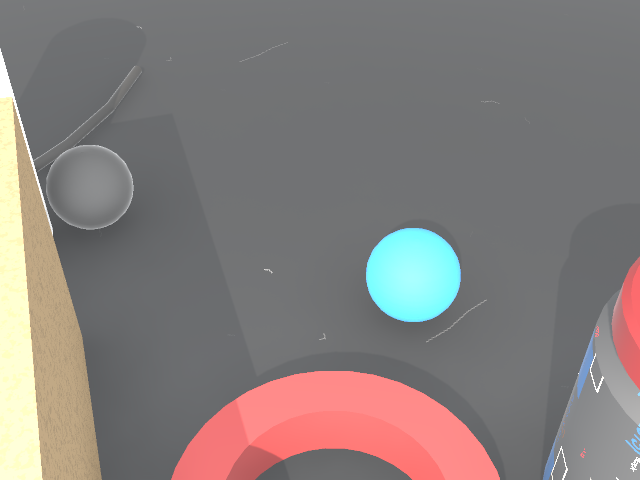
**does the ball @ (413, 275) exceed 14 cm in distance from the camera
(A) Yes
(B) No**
(A)

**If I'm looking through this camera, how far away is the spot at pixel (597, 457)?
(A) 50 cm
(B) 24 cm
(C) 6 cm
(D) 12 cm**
(B)

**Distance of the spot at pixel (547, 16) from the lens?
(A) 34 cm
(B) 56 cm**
(B)

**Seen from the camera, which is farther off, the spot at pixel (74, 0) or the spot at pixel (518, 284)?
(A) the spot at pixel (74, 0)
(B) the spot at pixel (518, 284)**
(A)

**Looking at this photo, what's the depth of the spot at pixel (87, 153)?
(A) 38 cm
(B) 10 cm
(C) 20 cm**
(A)

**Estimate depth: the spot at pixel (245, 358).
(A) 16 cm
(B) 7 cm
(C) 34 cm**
(C)

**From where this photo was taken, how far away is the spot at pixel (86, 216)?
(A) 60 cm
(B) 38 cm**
(B)

